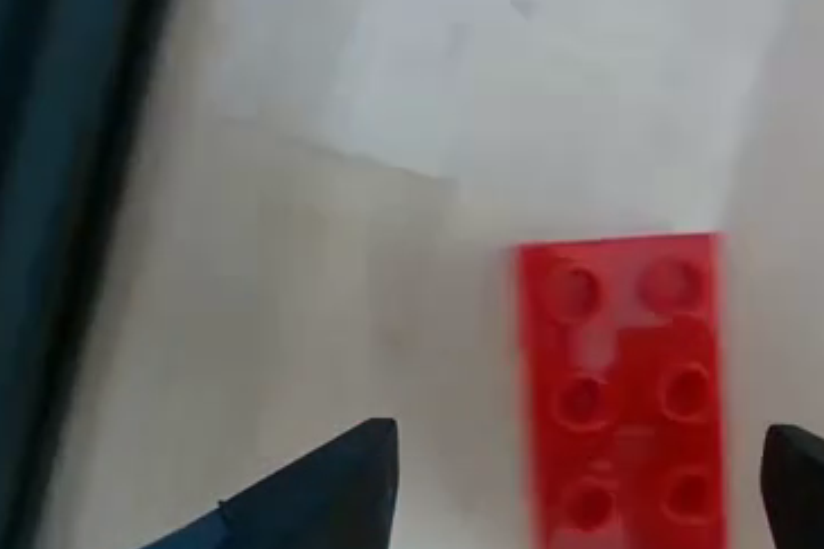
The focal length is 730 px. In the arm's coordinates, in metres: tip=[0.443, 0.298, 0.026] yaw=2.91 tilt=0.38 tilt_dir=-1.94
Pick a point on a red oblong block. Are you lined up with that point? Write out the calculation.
Red oblong block: at (624, 434)
Where the gripper would land: (579, 451)
Gap right in the picture ≈ 0.008 m
Gap up in the picture ≈ 0.003 m
Picture right, in the arm's axes = (cos(yaw), sin(yaw)) = (cos(2.91), sin(2.91)) = (-0.973, 0.230)
Picture up, in the arm's axes = (-sin(yaw), cos(yaw)) = (-0.230, -0.973)
Move = gap right * picture right + gap up * picture up = 0.008 * (-0.973, 0.230) + 0.003 * (-0.230, -0.973) = (-0.008, -0.001) m
Goal = tip + move = (0.443, 0.298) + (-0.008, -0.001) = (0.435, 0.297) m
Length of the move = sqrt((-0.008)^2 + (-0.001)^2) = 0.008 m
Lined up (within 0.02 m)? 0.008 < 0.02, so yes
